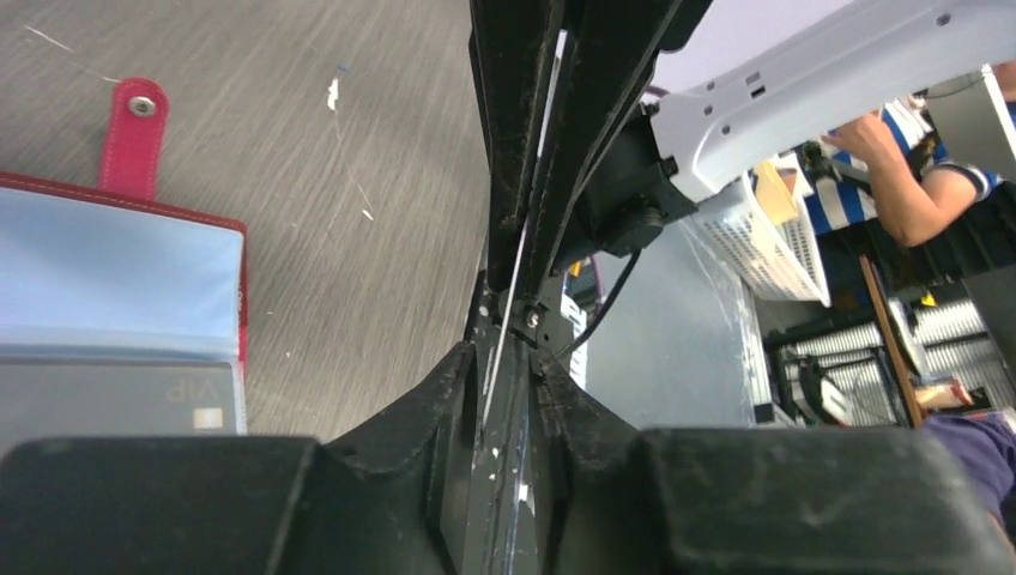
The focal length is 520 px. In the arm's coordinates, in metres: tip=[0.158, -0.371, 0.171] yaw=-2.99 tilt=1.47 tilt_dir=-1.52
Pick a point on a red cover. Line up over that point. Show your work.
Red cover: pixel (83, 194)
Where the gripper would land: (273, 454)
Error right in the picture ≈ -0.109 m
Error up in the picture ≈ 0.085 m
Picture right, in the arm's axes = (cos(yaw), sin(yaw)) = (cos(-2.99), sin(-2.99)) = (-0.989, -0.151)
Picture up, in the arm's axes = (-sin(yaw), cos(yaw)) = (0.151, -0.989)
Move = error right · picture right + error up · picture up = -0.109 · (-0.989, -0.151) + 0.085 · (0.151, -0.989) = (0.121, -0.068) m
New position = tip + move = (0.158, -0.371) + (0.121, -0.068) = (0.279, -0.439) m
Distance to move = √(0.121² + (-0.068)²) = 0.139 m
Already lined up (within 0.02 m)? 0.139 ≥ 0.02, so no
